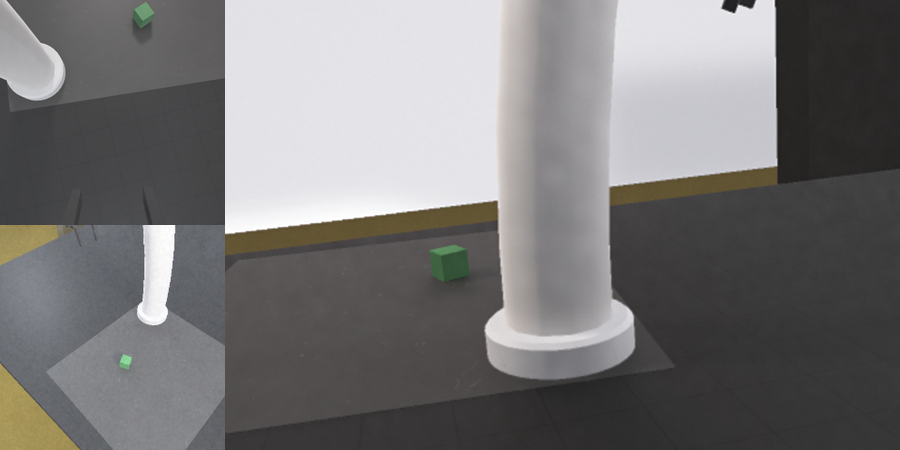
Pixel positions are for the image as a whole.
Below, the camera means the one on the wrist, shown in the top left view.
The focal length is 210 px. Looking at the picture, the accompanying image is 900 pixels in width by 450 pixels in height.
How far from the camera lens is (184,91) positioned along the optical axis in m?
0.345

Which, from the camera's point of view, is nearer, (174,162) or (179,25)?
(174,162)

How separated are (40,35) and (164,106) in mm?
235

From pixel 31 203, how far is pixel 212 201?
0.911ft

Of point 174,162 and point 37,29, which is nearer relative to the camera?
point 174,162

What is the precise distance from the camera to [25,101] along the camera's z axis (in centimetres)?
33.8

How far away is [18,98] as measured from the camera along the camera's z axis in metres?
0.338

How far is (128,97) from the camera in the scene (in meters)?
0.342

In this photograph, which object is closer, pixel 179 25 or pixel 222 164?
pixel 222 164

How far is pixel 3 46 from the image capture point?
170 mm

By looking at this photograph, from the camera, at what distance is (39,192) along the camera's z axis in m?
0.322

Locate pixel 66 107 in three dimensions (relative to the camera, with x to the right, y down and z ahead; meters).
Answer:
(-0.074, -0.008, 0.338)

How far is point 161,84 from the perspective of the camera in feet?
1.133

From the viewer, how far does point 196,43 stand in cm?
35.5

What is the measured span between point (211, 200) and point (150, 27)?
29.5cm

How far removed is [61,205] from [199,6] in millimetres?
398

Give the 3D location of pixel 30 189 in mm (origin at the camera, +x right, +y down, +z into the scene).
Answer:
(-125, 117, 323)
